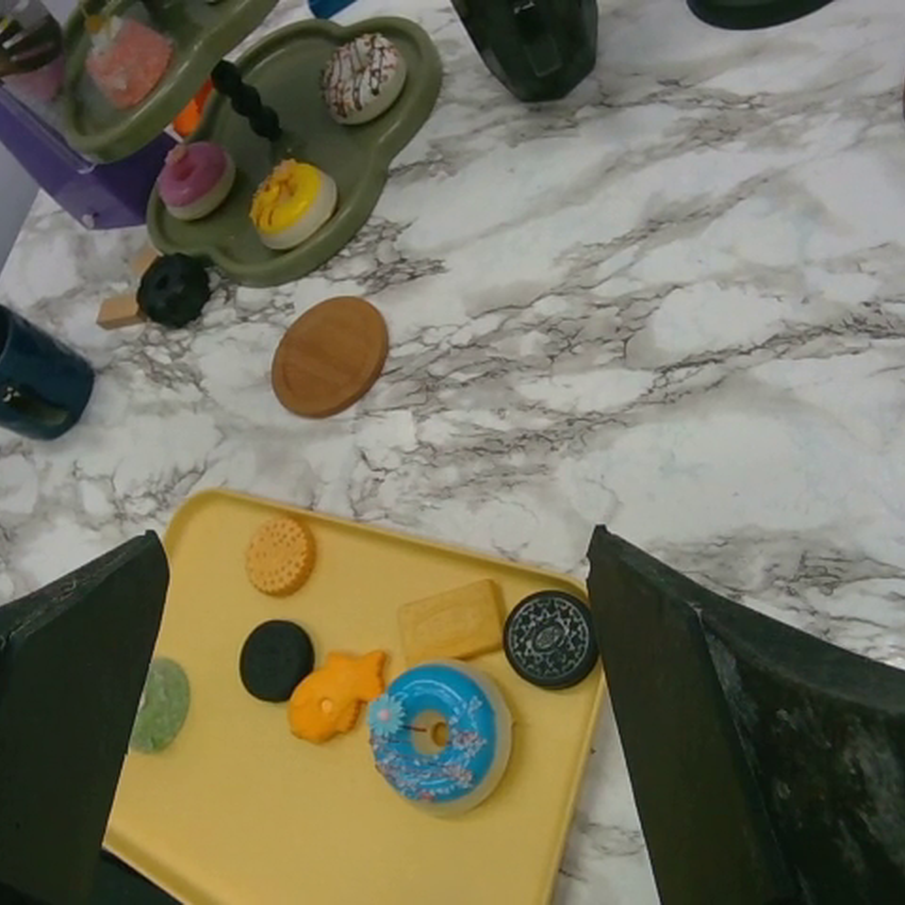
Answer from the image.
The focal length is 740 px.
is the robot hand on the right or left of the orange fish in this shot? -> right
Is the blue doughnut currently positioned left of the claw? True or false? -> False.
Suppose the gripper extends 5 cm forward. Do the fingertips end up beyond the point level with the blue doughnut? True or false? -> True.
